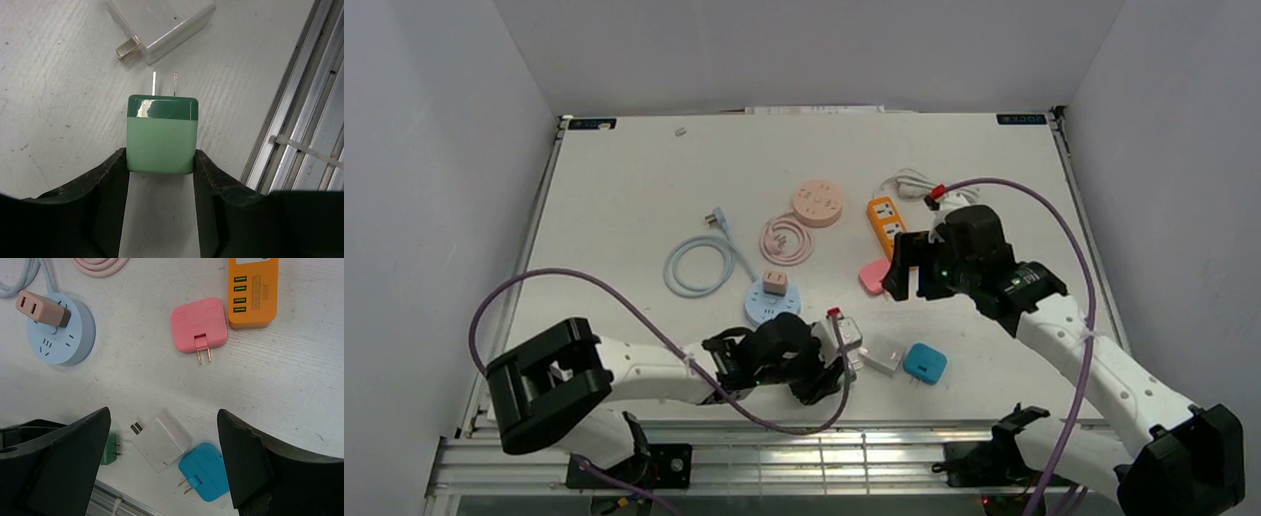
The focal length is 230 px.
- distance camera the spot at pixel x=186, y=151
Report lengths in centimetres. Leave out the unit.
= 13.1
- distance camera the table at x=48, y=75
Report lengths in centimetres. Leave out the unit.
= 16.0
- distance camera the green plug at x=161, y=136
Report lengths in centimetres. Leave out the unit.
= 13.0
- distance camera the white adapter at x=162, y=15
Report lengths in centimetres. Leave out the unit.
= 14.2
